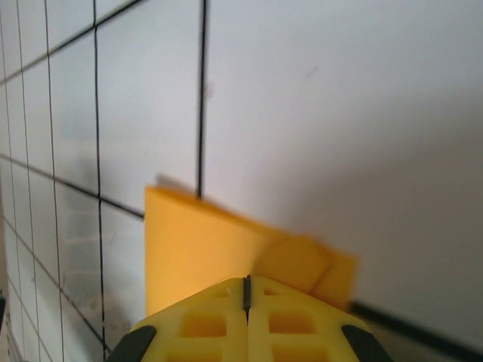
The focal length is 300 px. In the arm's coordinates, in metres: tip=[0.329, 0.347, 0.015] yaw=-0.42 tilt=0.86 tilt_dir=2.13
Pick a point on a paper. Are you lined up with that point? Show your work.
Paper: at (200, 244)
Where the gripper would land if lowered vertically: (257, 290)
Offset right in the picture ≈ -0.024 m
Offset up in the picture ≈ 0.012 m
Picture right, in the arm's axes = (cos(yaw), sin(yaw)) = (cos(-0.42), sin(-0.42)) = (0.913, -0.408)
Picture up, in the arm's axes = (-sin(yaw), cos(yaw)) = (0.408, 0.913)
Move = offset right × picture right + offset up × picture up = -0.024 × (0.913, -0.408) + 0.012 × (0.408, 0.913) = (-0.017, 0.021) m
New position = tip + move = (0.329, 0.347) + (-0.017, 0.021) = (0.312, 0.368) m
Length of the move = √((-0.017)² + 0.021²) = 0.027 m
Lined up (within 0.02 m)? 0.027 ≥ 0.02, so no
